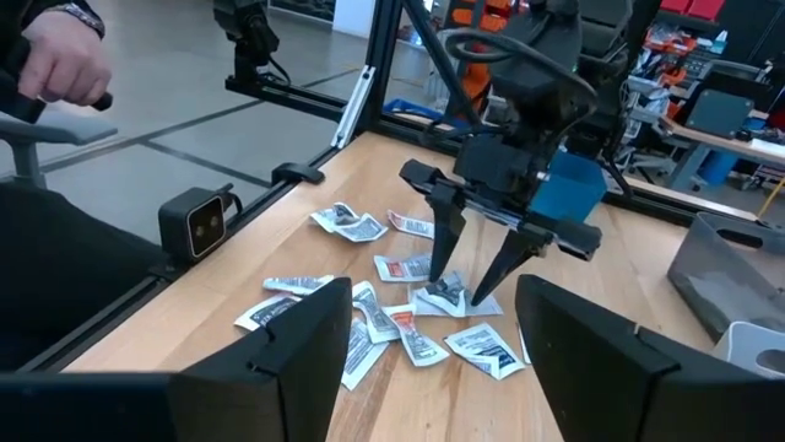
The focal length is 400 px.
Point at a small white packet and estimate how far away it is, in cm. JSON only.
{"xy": [426, 354], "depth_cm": 29.7}
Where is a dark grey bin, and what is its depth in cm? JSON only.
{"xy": [726, 275], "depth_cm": 38.9}
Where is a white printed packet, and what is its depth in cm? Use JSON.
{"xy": [478, 341], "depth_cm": 32.3}
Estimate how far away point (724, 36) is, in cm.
318.3
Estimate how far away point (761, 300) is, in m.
0.35
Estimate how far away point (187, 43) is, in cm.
394.0
